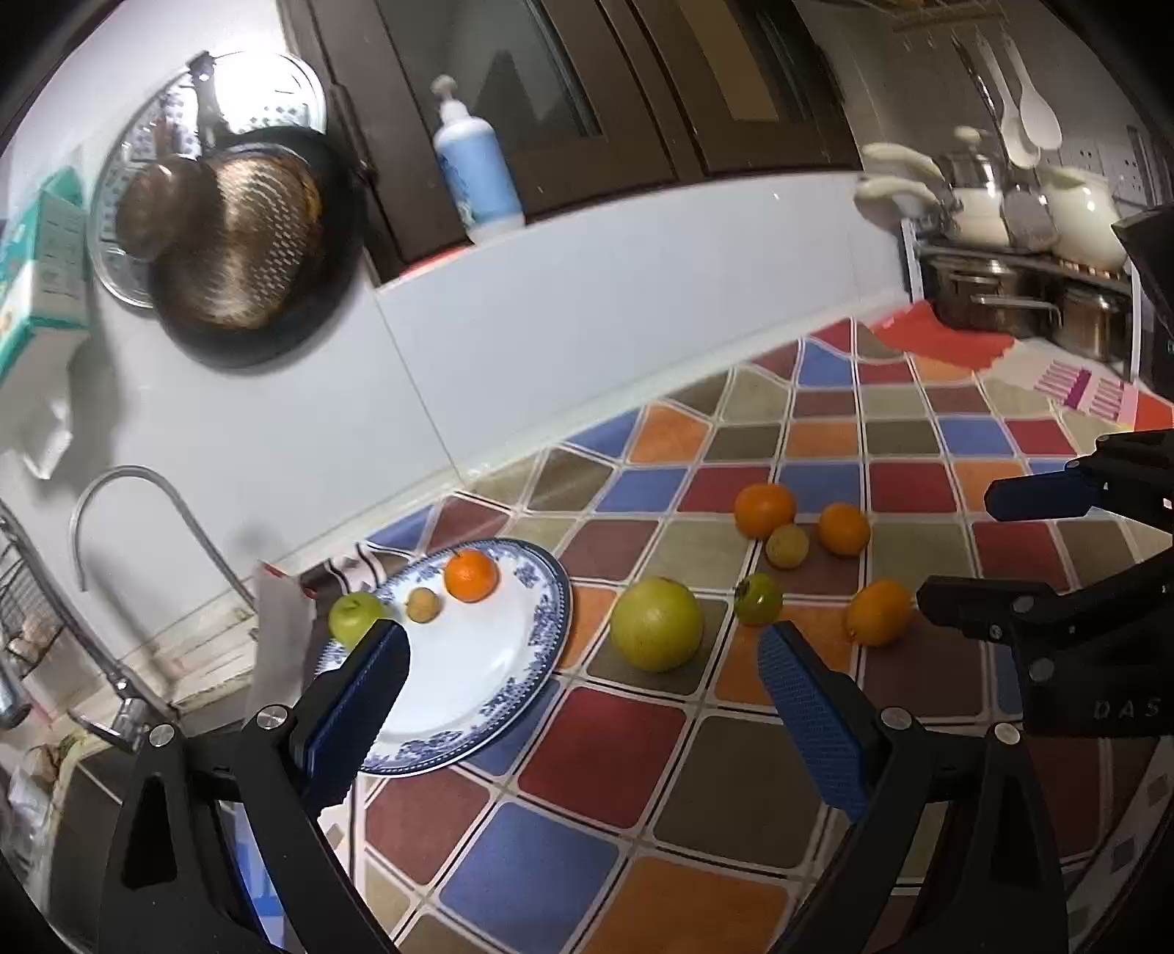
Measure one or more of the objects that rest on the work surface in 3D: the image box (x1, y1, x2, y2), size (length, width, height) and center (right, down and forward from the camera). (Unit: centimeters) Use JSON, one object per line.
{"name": "large yellow-green fruit", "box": [610, 577, 703, 672], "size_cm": [4.5, 3.0, 4.4], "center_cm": [3.9, 8.3, 22.0]}
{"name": "small green fruit", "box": [765, 524, 809, 569], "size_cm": [2.6, 1.7, 2.2], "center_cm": [12.3, 4.6, 25.3]}

